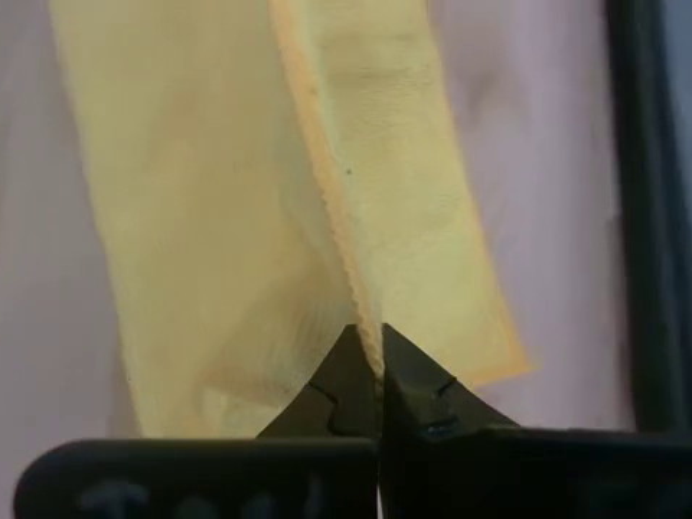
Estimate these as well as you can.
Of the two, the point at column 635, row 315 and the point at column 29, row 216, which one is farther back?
point at column 635, row 315
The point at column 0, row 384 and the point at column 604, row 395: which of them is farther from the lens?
point at column 604, row 395
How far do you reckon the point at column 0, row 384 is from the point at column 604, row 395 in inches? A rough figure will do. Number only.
10
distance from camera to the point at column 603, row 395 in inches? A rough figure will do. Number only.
9
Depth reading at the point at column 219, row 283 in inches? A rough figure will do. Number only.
7
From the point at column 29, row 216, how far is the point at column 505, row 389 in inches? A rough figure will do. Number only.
8
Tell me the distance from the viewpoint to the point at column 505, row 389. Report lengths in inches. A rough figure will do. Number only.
8
